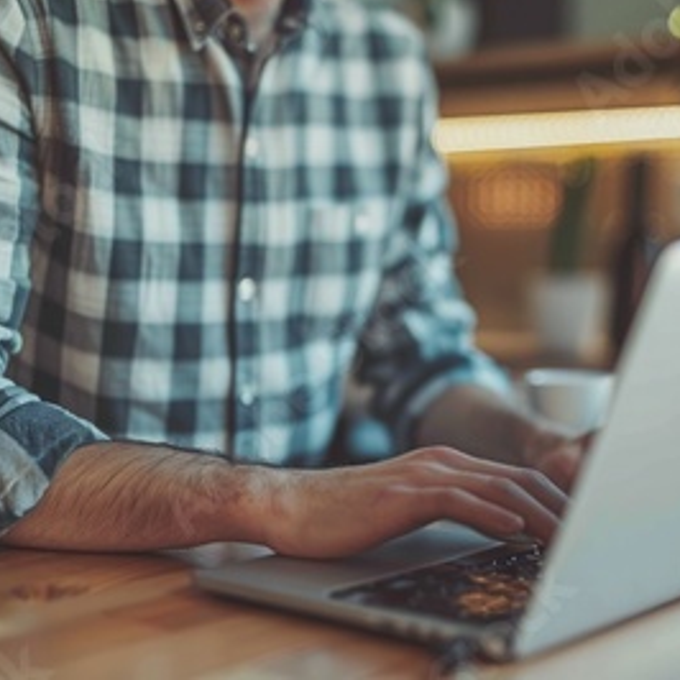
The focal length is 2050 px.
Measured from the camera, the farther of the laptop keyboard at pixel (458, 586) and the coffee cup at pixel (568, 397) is the coffee cup.
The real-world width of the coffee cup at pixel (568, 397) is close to 7.9 cm.
